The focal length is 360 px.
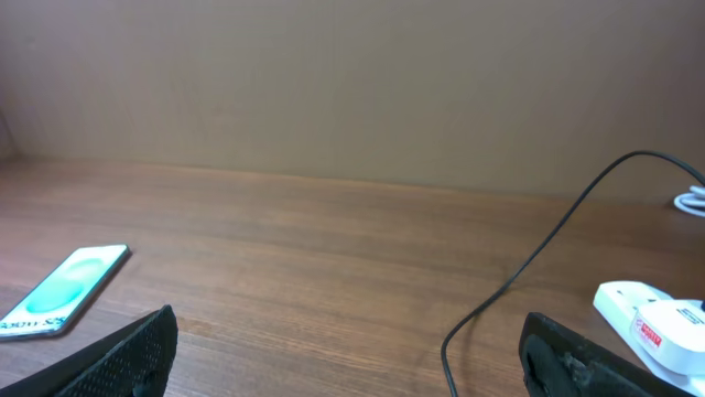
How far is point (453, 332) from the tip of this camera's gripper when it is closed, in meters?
0.265

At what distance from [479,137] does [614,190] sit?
22.0 cm

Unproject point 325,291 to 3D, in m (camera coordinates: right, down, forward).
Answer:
(-0.025, 0.101, 0.383)

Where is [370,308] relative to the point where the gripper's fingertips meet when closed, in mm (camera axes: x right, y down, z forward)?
(22, 76, 264)

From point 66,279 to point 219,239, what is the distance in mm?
170

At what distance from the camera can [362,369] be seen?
11.56 inches

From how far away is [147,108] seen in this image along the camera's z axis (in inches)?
27.79

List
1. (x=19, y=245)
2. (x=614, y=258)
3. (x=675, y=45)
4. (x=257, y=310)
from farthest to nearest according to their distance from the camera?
1. (x=19, y=245)
2. (x=675, y=45)
3. (x=614, y=258)
4. (x=257, y=310)

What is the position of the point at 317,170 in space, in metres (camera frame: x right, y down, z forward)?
(-0.058, -0.050, 0.666)

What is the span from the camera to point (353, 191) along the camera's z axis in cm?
60.8

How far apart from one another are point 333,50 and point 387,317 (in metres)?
0.415

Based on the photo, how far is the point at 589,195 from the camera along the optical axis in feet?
1.833

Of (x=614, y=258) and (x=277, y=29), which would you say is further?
(x=277, y=29)

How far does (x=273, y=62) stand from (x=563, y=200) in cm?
51.8

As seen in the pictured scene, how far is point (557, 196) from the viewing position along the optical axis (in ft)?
1.865

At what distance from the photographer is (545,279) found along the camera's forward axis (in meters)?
0.389

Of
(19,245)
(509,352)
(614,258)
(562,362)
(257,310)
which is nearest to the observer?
(562,362)

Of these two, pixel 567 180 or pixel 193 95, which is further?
pixel 193 95

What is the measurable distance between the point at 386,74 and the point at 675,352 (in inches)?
18.30

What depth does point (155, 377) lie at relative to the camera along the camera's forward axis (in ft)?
0.280

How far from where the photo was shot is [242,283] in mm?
398

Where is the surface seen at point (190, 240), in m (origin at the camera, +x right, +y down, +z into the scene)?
(-0.215, 0.059, 0.481)

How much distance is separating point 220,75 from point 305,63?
0.164m

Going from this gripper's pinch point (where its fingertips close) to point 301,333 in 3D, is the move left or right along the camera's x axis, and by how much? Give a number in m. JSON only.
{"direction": "left", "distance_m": 0.044}

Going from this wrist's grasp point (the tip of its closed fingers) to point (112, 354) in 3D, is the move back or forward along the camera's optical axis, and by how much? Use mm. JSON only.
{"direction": "back", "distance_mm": 25}

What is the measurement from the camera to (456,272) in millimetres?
404

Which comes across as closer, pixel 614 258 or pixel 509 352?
pixel 509 352
